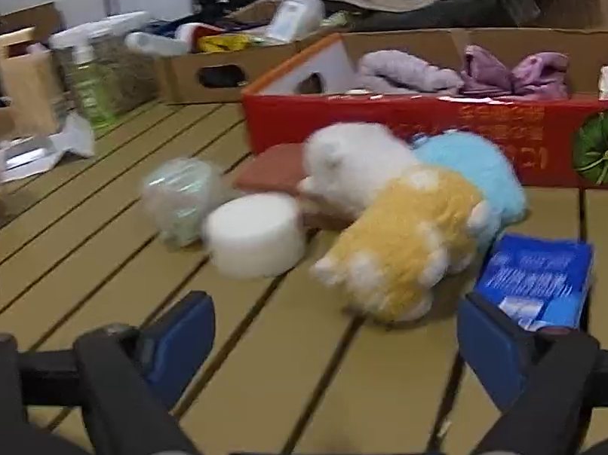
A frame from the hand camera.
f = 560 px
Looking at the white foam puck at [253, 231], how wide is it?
Roughly 6.4 cm.

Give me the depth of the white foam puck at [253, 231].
Roughly 33.0 cm.

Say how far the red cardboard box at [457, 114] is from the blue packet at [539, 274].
Roughly 15.7 cm.

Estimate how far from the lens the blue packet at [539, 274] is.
Roughly 26.2 cm.

